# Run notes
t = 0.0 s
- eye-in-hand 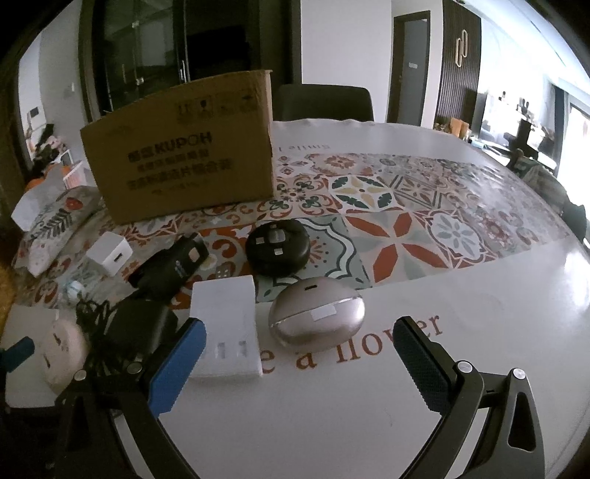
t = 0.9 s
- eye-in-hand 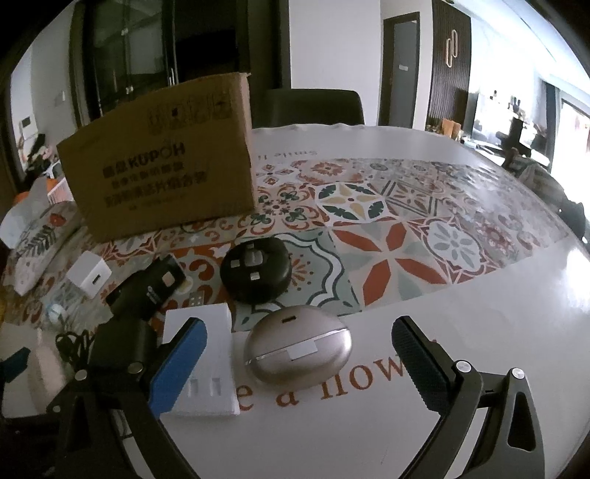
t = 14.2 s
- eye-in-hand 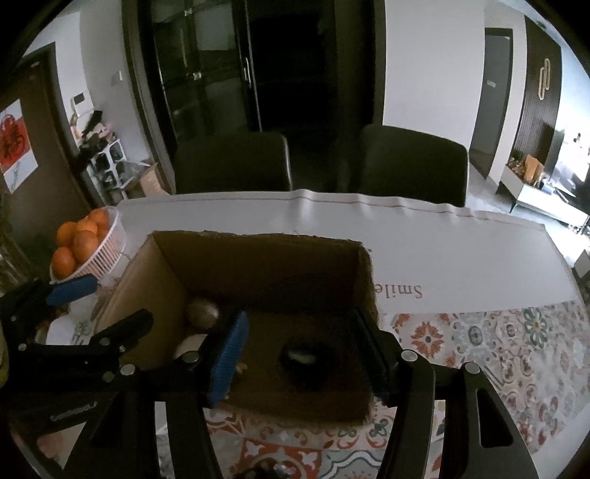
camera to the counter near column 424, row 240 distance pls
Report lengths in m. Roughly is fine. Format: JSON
{"value_m": 0.39}
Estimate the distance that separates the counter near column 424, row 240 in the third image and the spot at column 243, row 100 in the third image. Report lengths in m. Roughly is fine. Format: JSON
{"value_m": 1.31}
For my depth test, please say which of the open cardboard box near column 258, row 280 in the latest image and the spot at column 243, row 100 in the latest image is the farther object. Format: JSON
{"value": "spot at column 243, row 100 in the latest image"}
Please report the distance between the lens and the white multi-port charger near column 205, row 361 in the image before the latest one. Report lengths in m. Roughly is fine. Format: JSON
{"value_m": 0.12}
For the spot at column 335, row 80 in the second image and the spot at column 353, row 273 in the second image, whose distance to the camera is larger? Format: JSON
{"value": "spot at column 335, row 80 in the second image"}
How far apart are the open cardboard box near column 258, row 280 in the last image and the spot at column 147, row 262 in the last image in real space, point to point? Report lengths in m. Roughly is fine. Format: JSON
{"value_m": 0.13}
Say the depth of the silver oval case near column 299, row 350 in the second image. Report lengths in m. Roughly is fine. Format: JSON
{"value_m": 0.11}
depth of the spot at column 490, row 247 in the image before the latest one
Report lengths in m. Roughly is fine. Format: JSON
{"value_m": 0.20}
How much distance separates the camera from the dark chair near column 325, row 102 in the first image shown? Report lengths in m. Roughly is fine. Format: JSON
{"value_m": 0.70}
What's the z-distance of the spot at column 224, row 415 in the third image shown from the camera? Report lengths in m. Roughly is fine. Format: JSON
{"value_m": 0.22}
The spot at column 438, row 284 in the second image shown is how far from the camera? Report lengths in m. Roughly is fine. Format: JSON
{"value_m": 0.17}
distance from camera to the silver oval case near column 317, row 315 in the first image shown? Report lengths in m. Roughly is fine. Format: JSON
{"value_m": 0.13}
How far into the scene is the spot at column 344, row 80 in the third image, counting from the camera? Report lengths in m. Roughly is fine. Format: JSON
{"value_m": 1.04}
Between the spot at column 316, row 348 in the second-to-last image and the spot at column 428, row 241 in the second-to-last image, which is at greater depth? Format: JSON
{"value": "spot at column 428, row 241 in the second-to-last image"}
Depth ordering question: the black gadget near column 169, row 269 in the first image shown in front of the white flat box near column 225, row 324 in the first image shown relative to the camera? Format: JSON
{"value": false}
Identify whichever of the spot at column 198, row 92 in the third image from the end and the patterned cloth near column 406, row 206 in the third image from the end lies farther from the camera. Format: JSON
{"value": "patterned cloth near column 406, row 206 in the third image from the end"}
